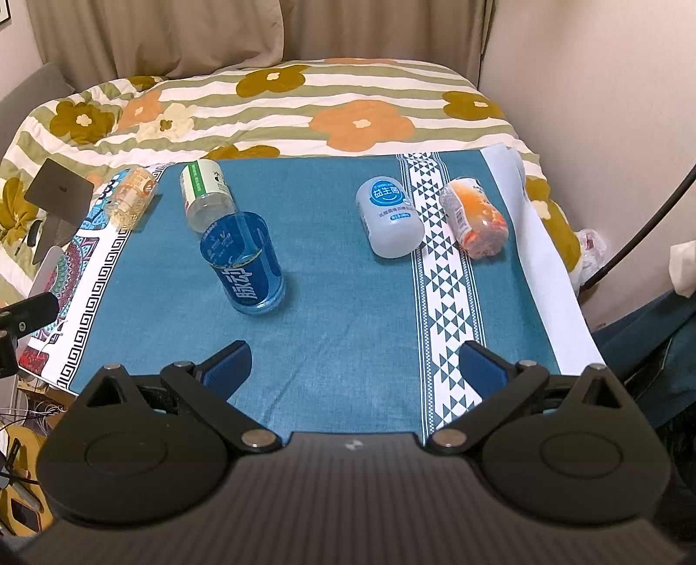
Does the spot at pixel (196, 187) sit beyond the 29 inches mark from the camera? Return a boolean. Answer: False
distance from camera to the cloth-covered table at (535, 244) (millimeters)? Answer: 312 millimeters.
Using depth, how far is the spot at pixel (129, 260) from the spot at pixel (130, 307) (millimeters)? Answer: 77 millimeters.
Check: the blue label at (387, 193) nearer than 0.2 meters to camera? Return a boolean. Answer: False
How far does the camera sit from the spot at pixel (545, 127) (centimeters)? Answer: 85.0 centimeters.
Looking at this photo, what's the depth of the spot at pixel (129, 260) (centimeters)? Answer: 36.2 centimeters.
